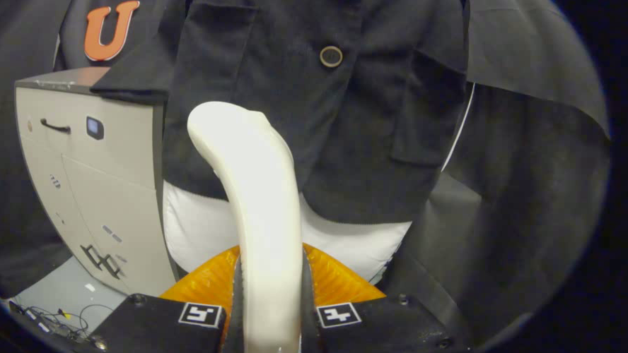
the depth at the garment steamer seen at <252, 201>? -> 4.3 inches
Find the distance between the dark corduroy jacket seen at <312, 67> and the camera. -> 7.9 inches
farther from camera: the grey cabinet seen at <93, 180> than the spot at <276, 58>? -> yep
how much behind the white mannequin torso seen at <213, 229> is the spot at <462, 229> -> 16.5 inches
What's the camera's distance to the spot at <332, 77>? -> 8.2 inches
What is the depth value of the spot at <348, 20>? -> 7.4 inches
What is the depth value of the spot at <191, 249>? -> 10.2 inches
Give me the depth of the spot at <303, 61>. -> 7.8 inches
